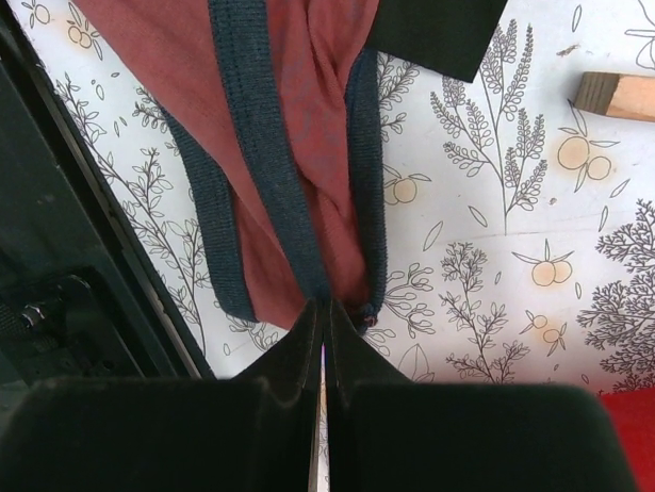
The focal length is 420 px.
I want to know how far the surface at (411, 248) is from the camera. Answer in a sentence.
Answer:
The surface at (411, 248) sits about 16.9 cm away.
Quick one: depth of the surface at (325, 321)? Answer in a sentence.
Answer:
It's 11.8 cm away.
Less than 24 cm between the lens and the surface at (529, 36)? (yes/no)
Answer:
Yes.
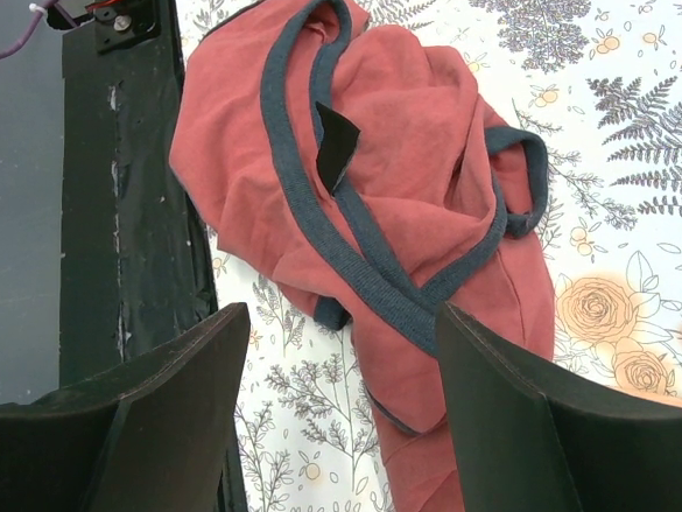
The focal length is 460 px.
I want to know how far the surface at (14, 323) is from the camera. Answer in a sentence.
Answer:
The surface at (14, 323) sits about 37.2 cm away.
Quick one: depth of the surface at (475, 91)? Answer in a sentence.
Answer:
It's 25.2 cm away.
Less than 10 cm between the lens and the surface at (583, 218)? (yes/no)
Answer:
No.
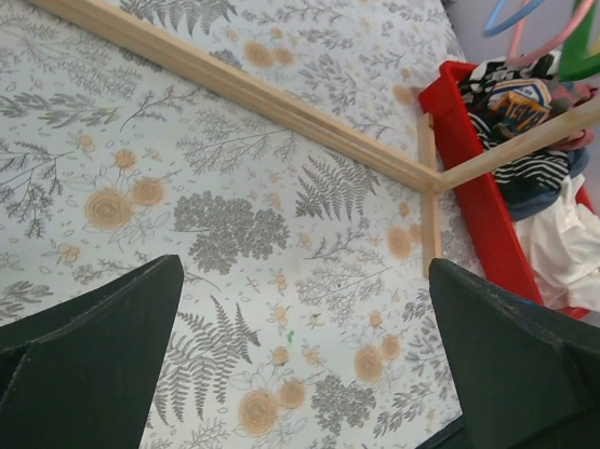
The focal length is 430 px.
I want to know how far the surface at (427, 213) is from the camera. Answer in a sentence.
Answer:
The surface at (427, 213) sits about 61.4 cm away.
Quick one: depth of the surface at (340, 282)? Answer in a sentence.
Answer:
It's 50.7 cm away.
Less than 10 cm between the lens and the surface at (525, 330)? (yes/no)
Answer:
Yes.
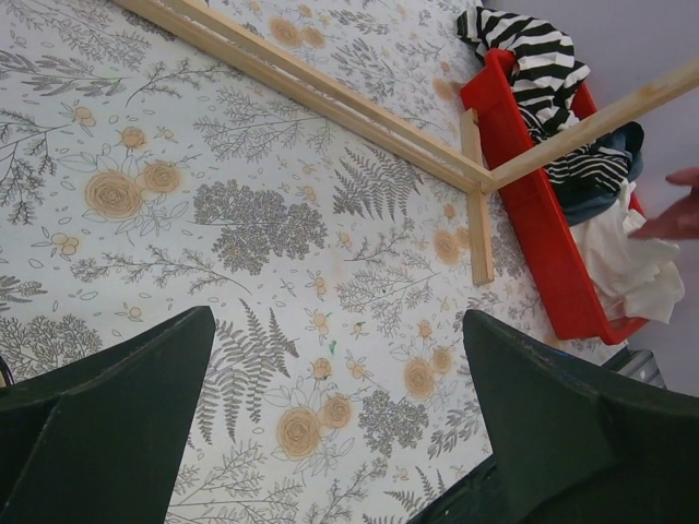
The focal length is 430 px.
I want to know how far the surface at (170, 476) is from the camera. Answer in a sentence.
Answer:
The surface at (170, 476) sits about 11.6 cm away.
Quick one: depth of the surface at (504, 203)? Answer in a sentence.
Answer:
It's 63.2 cm away.
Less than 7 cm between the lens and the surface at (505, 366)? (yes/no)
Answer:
No.
